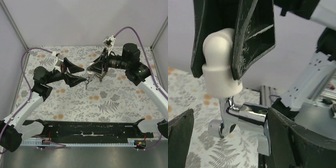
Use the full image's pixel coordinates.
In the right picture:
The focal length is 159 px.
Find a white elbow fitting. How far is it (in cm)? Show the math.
Position in the image: (218, 71)
Edges: (215, 32), (225, 97)
Size in the image = √((225 − 215)² + (97 − 32)²) = 66 px
True size ≈ 6.0 cm
Depth = focal length × true size ÷ size in the image = 159 × 6.0 ÷ 66 = 14.5 cm
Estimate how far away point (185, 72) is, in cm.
80.8
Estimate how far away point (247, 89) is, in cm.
82.4
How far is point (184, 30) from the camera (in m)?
0.751
